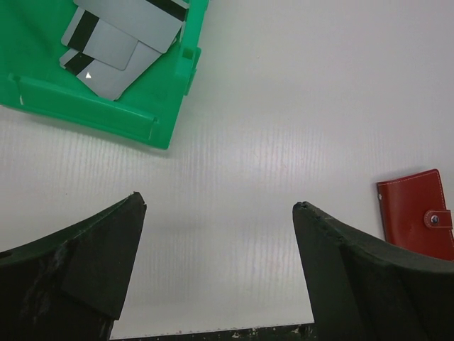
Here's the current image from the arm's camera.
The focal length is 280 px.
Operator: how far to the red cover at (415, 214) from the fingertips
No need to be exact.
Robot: 25 cm
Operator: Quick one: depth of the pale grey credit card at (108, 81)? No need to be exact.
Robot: 24 cm
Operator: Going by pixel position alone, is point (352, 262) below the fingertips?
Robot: yes
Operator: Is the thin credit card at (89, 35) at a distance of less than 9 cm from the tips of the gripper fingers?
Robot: no
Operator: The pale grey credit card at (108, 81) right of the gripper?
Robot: no
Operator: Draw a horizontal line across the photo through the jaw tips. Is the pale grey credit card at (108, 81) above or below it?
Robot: above
